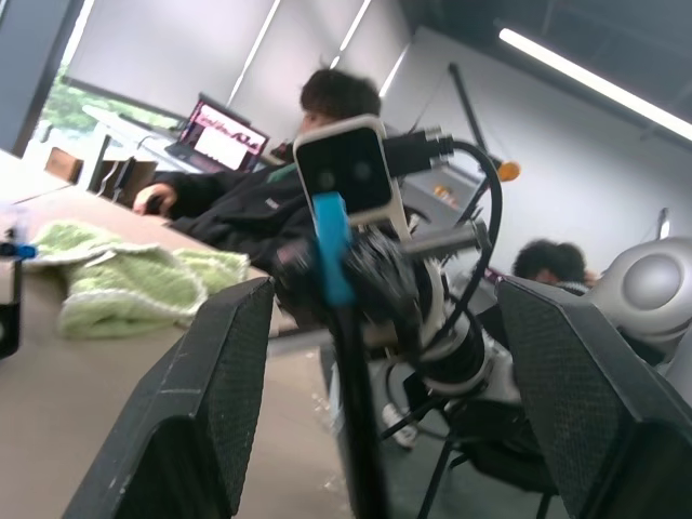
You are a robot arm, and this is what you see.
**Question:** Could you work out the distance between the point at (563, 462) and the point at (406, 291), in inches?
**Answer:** My estimate is 2.4 inches.

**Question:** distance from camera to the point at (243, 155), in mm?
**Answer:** About 1552 millimetres.

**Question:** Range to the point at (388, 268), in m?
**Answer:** I'd say 0.123 metres.

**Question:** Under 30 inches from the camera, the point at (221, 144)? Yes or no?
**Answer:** No

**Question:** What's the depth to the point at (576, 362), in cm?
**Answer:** About 7.0 centimetres.

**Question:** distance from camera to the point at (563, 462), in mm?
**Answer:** Around 73 millimetres.

